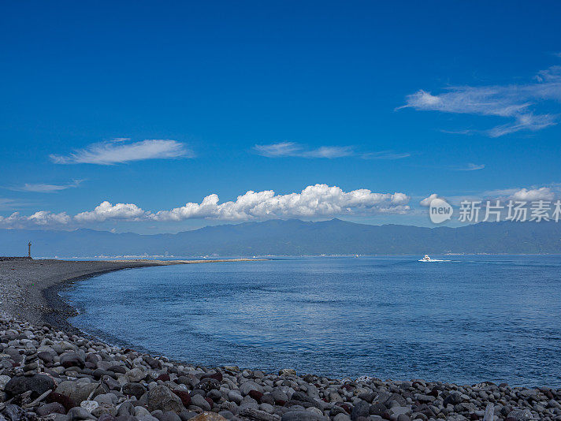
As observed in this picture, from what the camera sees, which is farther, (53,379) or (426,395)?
(426,395)

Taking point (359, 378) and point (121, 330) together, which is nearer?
point (359, 378)

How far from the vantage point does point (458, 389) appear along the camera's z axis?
14.2m

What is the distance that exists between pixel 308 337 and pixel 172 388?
16379 millimetres

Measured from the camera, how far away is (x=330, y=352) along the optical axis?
2105 centimetres

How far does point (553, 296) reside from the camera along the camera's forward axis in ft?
159

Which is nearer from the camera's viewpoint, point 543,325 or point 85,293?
point 543,325

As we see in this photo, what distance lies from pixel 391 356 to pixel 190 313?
783 inches

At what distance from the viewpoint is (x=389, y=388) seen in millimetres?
14108

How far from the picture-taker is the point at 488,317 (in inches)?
1299

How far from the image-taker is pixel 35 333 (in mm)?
15627

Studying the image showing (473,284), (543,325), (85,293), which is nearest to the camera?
(543,325)

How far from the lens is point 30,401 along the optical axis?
707cm

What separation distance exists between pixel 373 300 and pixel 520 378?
28.2m

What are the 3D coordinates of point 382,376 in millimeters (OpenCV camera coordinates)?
(4214, 6859, 17144)

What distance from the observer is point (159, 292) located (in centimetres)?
5571

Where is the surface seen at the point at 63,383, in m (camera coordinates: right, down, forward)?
(-3.90, 3.12, 7.59)

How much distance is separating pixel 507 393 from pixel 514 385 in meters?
2.91

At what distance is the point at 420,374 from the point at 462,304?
26779mm

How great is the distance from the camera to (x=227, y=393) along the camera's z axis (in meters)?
9.55

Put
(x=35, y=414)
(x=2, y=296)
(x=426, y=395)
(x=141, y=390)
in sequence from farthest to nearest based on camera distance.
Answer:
(x=2, y=296) → (x=426, y=395) → (x=141, y=390) → (x=35, y=414)

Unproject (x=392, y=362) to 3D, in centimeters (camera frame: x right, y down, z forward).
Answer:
(522, 706, 1929)

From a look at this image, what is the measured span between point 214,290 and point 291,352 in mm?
40183
